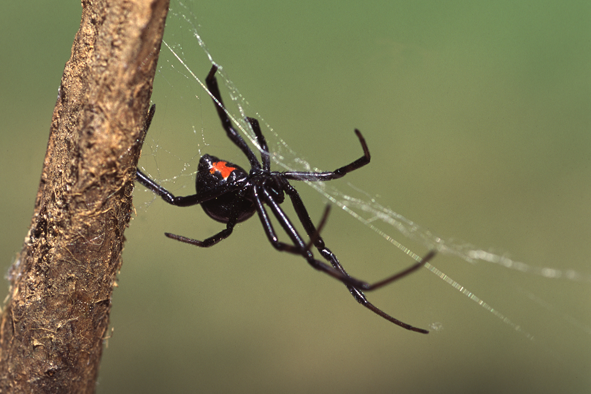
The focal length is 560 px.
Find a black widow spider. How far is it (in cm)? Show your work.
Position in the image: (266, 190)
Opposite edges: (146, 119), (427, 331)
Apparent span = √((427 - 146)² + (331 - 119)²) = 352 px
Actual span ≈ 3.5 cm
Depth = focal length · actual span / apparent span = 560 · 3.5 / 352 = 5.6 cm
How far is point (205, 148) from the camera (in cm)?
7.1
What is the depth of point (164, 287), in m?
0.073
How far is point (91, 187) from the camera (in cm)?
4.1
